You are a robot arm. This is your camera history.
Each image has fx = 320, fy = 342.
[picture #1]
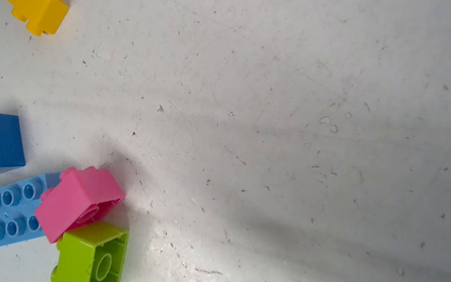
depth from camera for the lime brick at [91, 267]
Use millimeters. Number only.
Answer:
145
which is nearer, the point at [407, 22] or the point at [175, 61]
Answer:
point at [407, 22]
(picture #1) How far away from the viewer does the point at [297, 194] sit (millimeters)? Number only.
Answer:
155
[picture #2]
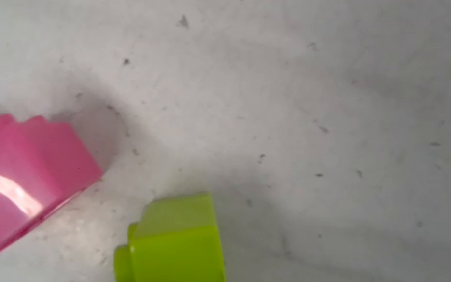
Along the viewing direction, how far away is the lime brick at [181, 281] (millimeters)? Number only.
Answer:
71
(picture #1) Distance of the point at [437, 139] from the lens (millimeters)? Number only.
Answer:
144
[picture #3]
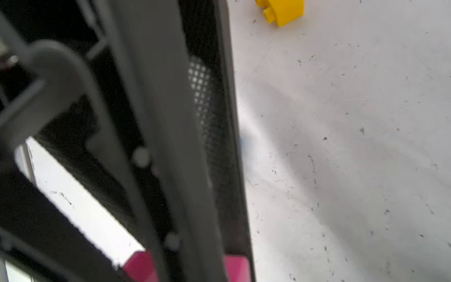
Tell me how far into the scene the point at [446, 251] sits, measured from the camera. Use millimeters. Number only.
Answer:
179
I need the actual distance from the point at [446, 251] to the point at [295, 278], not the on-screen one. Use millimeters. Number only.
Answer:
75
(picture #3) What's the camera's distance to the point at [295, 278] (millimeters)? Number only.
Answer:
188
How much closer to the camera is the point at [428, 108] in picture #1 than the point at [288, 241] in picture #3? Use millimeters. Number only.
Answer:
49
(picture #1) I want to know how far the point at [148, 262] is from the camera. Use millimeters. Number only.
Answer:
171
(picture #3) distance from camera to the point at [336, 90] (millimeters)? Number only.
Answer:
216
